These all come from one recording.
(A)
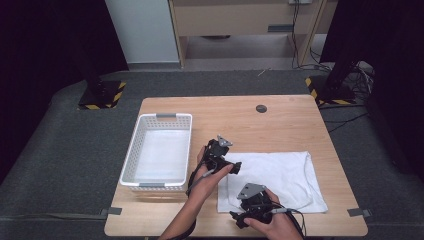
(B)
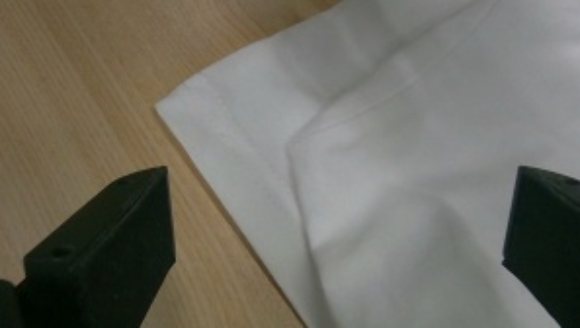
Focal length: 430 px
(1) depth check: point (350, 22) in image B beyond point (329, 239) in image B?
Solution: yep
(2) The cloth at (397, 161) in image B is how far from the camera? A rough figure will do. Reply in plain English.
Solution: Maybe 14 centimetres.
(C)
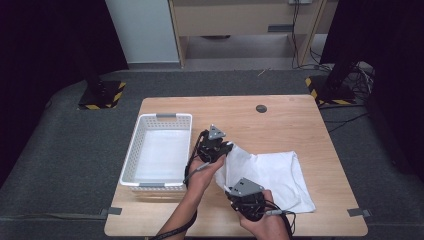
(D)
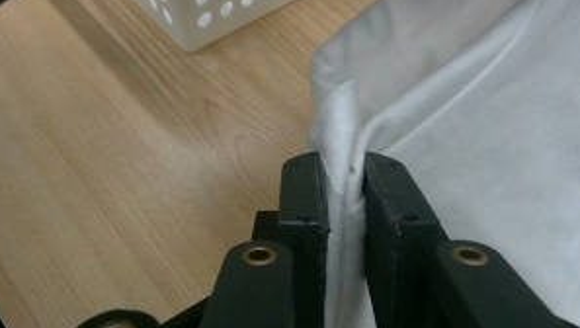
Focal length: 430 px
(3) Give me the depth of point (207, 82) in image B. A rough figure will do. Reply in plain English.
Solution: Point (207, 82) in image B sits about 15 centimetres away.
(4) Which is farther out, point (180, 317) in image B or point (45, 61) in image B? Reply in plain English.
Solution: My answer is point (45, 61) in image B.
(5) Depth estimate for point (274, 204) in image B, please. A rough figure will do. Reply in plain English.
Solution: I'd estimate 14 centimetres.
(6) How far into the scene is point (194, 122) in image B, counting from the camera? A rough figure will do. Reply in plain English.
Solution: Around 15 centimetres.
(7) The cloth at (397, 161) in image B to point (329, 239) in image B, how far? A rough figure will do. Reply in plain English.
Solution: approx 4 centimetres
